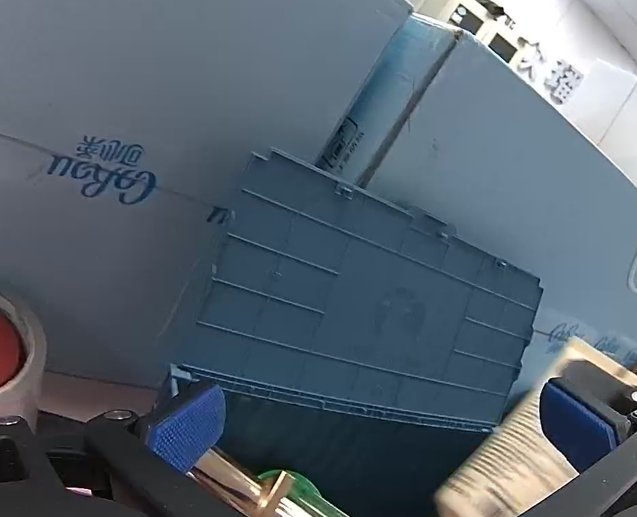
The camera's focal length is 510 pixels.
(1) Is the open blue crate located at (368, 295) nearer than 150 millimeters to the camera or not? Answer yes or no.
Solution: no
(2) From where this photo was taken, how far away is the gold tube located at (245, 479)? Give it in millimeters.
Solution: 203 millimeters
(3) Need depth of the point at (162, 256) from the camera. Give it in millimeters.
Solution: 261 millimeters
